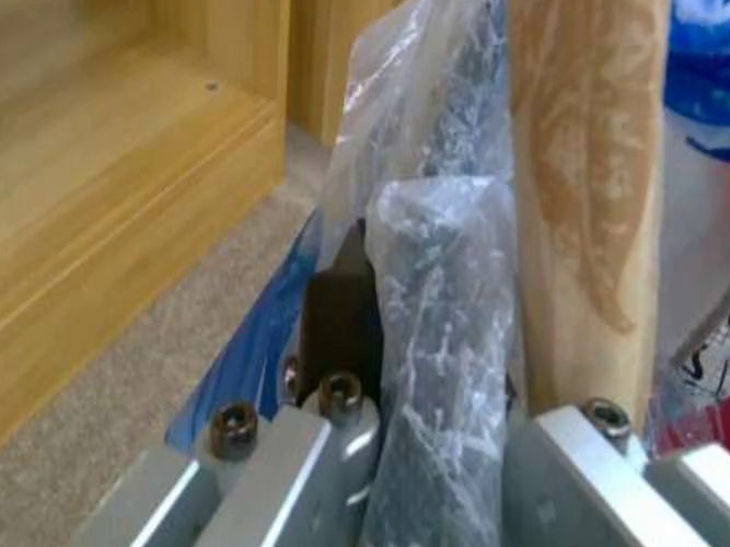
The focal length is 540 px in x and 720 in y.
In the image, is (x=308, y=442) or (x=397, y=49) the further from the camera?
(x=397, y=49)

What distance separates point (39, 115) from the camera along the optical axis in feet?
1.731

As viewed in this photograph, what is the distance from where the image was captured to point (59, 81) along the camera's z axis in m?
0.563

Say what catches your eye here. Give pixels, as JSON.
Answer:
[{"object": "stick", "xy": [584, 144]}]

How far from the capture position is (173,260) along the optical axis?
540mm

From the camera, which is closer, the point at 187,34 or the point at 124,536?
the point at 124,536

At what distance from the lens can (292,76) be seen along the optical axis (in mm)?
712

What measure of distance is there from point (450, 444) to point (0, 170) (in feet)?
1.747

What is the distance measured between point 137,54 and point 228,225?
19.3 centimetres

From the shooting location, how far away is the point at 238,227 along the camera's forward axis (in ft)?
2.016

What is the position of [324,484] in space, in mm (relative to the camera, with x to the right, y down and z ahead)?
(-7, 26, 87)

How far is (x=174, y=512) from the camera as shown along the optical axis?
79 mm

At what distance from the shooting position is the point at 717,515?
0.258 feet

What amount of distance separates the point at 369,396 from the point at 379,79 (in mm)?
82

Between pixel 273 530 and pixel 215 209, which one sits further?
pixel 215 209

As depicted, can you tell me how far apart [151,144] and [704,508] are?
21.11 inches

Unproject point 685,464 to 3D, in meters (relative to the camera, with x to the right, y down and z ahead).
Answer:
(0.049, 0.022, 0.085)

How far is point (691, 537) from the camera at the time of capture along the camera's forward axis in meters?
0.071
